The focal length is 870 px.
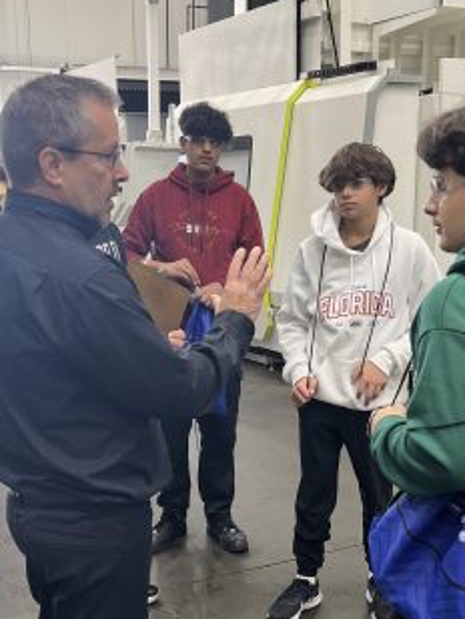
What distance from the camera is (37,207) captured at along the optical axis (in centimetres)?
159

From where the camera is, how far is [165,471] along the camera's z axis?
67.3 inches

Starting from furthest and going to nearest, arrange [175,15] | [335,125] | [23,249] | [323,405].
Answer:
[175,15] > [335,125] > [323,405] > [23,249]

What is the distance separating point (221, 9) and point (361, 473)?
8426mm

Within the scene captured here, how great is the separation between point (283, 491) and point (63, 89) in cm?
292

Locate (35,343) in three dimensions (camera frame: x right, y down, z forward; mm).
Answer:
(-351, 61, 1527)

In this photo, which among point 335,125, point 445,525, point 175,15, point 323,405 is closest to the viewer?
point 445,525

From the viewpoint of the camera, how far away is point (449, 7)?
561 centimetres

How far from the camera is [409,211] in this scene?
5.68 meters

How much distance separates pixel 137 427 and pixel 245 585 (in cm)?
171

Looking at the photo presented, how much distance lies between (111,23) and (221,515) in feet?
37.5

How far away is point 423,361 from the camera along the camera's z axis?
125cm

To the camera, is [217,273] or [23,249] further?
[217,273]

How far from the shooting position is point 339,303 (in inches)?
108

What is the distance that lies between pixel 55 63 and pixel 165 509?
11.1 m

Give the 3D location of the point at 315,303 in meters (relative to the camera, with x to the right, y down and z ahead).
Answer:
(0.26, -0.02, 2.80)

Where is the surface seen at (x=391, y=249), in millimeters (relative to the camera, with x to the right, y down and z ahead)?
(488, -180, 2722)

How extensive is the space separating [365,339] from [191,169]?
104 cm

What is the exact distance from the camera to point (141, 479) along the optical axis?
5.34 ft

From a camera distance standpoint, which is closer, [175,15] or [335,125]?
[335,125]

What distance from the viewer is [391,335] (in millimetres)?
2698

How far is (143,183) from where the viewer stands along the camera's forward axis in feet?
25.0

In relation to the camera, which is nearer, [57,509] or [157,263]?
[57,509]
